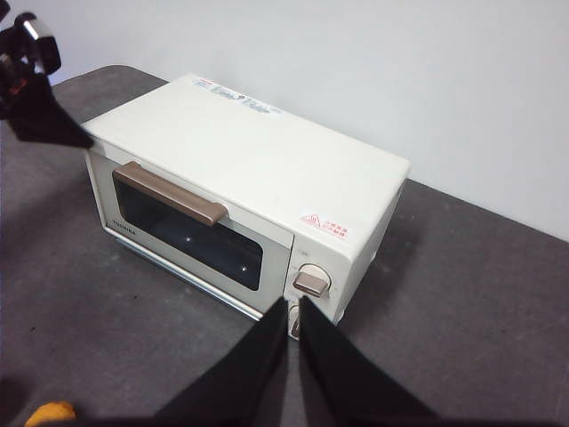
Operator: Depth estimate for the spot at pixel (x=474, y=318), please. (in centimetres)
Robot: 60.5 centimetres
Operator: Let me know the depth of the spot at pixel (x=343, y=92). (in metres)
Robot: 0.812 metres
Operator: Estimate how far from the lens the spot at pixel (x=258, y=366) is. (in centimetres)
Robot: 7.9 centimetres
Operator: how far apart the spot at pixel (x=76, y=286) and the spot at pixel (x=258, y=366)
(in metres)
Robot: 0.545 metres
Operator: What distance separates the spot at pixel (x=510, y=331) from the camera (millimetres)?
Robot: 596 millimetres
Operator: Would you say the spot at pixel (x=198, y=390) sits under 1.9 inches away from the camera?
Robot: no
